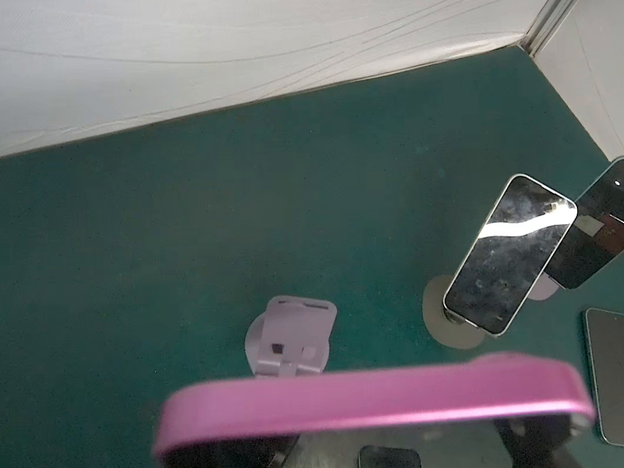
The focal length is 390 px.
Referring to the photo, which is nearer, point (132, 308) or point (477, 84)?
point (132, 308)

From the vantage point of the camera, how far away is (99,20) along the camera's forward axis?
0.393 m

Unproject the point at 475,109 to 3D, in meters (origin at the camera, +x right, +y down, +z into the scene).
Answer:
(0.259, -0.185, 0.594)

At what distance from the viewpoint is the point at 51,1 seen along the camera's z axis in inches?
14.37

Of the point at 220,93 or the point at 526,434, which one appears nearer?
the point at 526,434

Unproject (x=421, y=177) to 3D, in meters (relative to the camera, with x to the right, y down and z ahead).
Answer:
(0.153, -0.073, 0.528)

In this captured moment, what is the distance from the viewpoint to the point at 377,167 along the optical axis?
527 millimetres

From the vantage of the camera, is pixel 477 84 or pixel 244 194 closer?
pixel 244 194

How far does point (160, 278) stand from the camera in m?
0.435

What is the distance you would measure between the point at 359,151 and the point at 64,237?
1.143 ft

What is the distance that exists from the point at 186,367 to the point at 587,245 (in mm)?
432

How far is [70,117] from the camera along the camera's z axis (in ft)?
1.527

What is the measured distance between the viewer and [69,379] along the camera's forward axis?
38.9 centimetres

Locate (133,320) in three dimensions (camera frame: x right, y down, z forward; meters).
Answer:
(-0.172, 0.080, 0.415)

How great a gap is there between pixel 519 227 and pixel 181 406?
0.371 m

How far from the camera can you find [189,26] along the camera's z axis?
1.417ft

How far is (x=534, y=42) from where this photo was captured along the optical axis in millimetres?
691

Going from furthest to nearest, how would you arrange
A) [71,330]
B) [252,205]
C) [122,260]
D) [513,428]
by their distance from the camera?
[252,205] > [122,260] > [71,330] > [513,428]

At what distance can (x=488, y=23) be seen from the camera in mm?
625

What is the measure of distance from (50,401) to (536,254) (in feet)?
1.508

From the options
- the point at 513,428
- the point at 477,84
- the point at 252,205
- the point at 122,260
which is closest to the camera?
the point at 513,428

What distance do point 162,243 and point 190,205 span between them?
0.168 feet

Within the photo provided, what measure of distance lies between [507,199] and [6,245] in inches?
19.42
